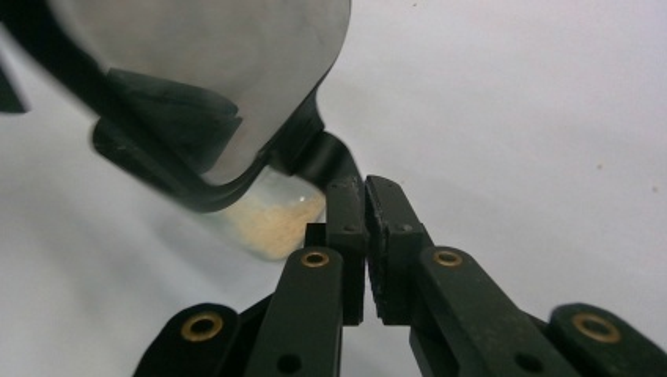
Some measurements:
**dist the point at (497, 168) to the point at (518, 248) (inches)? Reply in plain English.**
distance from the point at (497, 168) to the point at (518, 248) is roughly 1.7 in

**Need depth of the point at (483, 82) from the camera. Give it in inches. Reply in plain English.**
The point at (483, 82) sits 8.0 in from the camera.

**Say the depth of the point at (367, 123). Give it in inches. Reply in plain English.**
Measured from the camera, the point at (367, 123) is 8.3 in away.

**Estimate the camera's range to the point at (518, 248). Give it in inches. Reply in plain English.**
The point at (518, 248) sits 6.1 in from the camera.

